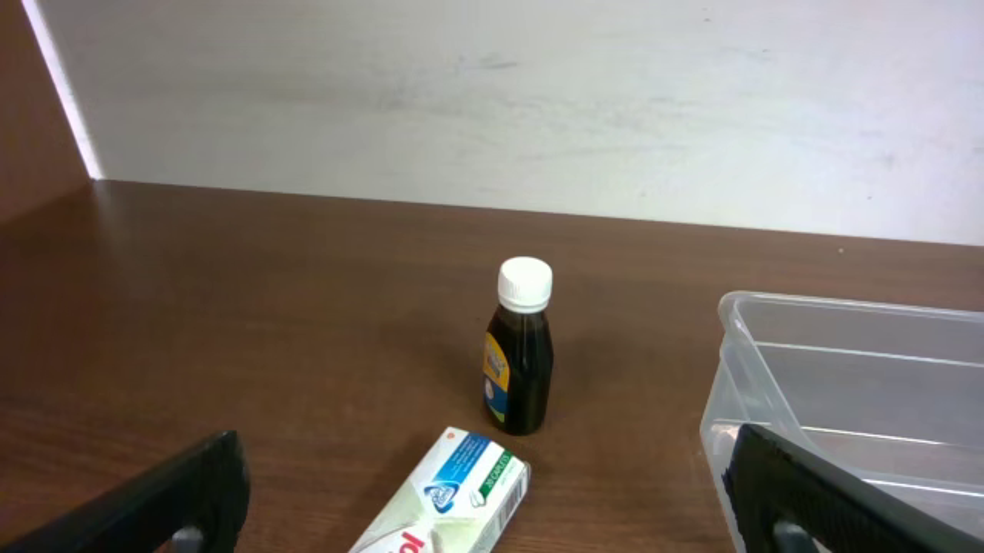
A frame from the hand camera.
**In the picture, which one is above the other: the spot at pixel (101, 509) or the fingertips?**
The fingertips.

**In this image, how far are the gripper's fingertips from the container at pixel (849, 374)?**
0.299 meters.

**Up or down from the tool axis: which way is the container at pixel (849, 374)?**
Down.

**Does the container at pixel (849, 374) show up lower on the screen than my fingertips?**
No.

